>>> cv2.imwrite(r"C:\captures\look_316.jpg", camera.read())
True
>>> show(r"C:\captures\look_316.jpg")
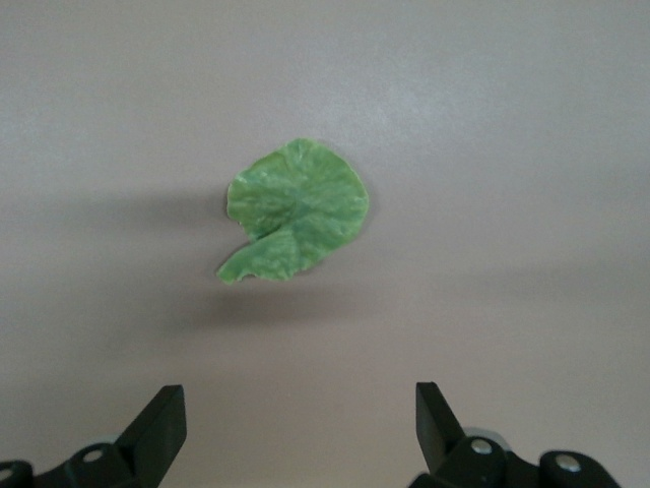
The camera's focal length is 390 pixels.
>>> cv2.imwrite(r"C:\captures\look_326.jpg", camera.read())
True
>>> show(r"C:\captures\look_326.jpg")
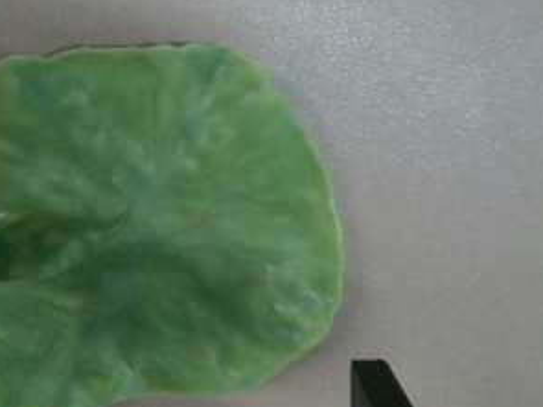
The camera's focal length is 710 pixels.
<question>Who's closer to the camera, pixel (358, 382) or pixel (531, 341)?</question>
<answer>pixel (358, 382)</answer>
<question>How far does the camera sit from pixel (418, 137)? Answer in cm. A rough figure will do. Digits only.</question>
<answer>20</answer>
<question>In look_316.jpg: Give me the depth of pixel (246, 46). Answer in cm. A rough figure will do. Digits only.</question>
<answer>31</answer>
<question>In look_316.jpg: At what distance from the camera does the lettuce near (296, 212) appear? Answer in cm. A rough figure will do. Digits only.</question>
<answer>33</answer>
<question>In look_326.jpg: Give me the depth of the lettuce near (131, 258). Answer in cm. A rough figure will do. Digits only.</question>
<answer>20</answer>
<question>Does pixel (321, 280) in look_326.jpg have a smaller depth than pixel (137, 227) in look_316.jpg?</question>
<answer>yep</answer>
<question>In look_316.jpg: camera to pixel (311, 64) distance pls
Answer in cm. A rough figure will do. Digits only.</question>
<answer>31</answer>
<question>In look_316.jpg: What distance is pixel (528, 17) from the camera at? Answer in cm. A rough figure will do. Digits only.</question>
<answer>31</answer>
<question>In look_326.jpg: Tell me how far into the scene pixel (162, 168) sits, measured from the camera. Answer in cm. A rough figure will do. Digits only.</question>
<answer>19</answer>
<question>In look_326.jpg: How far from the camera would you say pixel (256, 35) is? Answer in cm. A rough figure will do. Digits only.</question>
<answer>19</answer>
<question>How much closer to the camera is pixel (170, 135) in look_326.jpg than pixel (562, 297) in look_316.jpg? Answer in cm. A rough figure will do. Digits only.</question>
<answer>17</answer>
